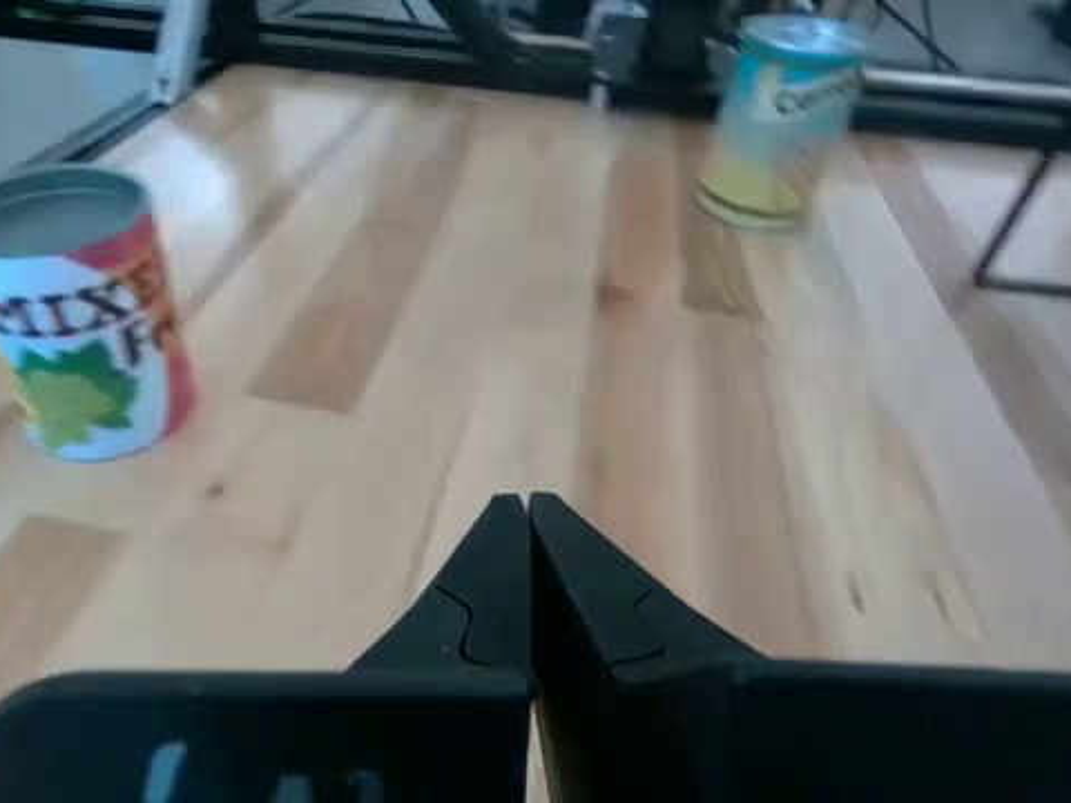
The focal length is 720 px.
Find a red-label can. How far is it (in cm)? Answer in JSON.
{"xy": [70, 313], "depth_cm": 22.0}
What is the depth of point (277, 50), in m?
0.61
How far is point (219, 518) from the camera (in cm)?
24.3
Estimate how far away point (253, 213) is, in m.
0.41
